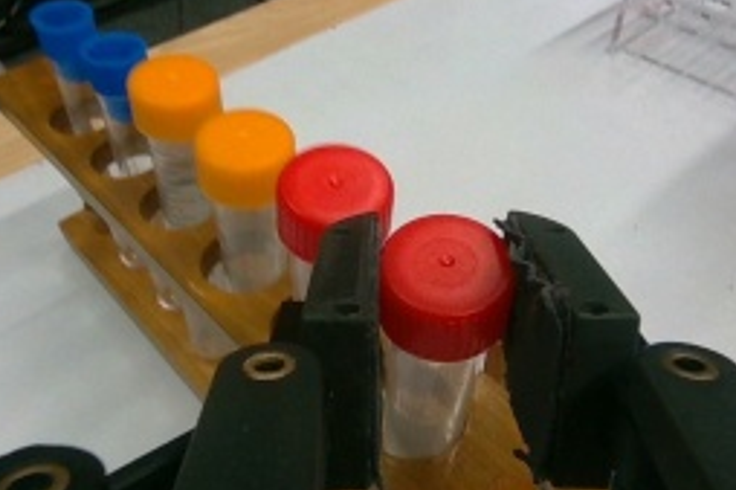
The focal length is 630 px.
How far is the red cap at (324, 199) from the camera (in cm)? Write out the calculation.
Real span ≈ 2.0 cm
Opposite edges: (278, 216), (390, 176)
Span in pixels = √((390 − 278)² + (216 − 176)²) = 119 px
Depth = focal length × real span / span in pixels = 630 × 2.0 / 119 = 10.6 cm
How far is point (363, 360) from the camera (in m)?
0.075
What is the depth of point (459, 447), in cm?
12.4
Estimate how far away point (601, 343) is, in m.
0.073
